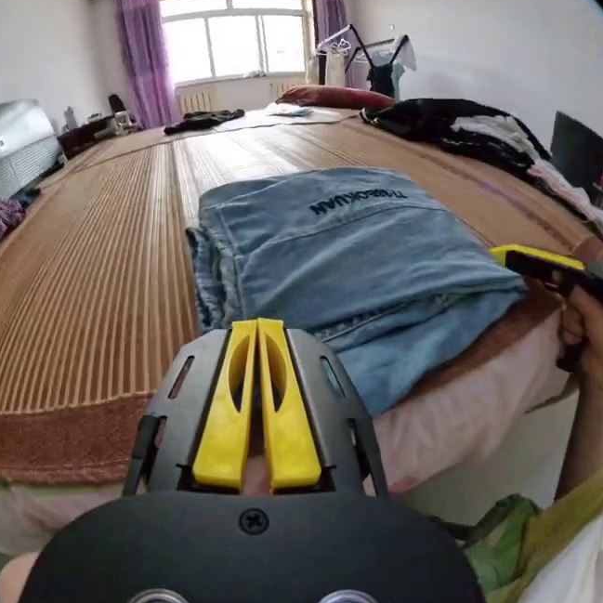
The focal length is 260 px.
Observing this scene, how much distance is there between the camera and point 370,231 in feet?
0.894

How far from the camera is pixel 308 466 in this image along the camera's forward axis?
2.45 inches

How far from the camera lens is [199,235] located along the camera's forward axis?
280 mm

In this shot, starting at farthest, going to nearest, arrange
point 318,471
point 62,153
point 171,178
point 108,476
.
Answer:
1. point 62,153
2. point 171,178
3. point 108,476
4. point 318,471

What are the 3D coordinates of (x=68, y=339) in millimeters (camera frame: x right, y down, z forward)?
(-250, 37, 207)

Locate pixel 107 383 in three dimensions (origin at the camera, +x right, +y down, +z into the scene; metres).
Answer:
(-0.169, 0.071, 0.181)

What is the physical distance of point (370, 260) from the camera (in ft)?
0.822

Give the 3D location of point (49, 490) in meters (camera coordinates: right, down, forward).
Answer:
(-0.188, 0.146, 0.103)

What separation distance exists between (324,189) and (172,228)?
24.5 cm

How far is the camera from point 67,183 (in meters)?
0.656

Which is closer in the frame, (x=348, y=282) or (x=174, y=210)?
(x=348, y=282)

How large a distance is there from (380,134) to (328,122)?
1.025ft

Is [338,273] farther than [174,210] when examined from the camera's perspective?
No

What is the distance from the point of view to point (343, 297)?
223mm

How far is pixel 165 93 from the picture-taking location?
261.6 cm

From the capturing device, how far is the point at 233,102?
3197mm

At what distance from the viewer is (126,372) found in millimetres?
193

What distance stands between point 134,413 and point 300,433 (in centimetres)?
16.6

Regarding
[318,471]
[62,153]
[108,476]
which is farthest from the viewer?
[62,153]

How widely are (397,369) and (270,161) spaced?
0.610 m

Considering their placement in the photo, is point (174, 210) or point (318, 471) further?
point (174, 210)

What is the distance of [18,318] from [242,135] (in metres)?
0.955

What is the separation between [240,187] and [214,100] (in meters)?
4.050
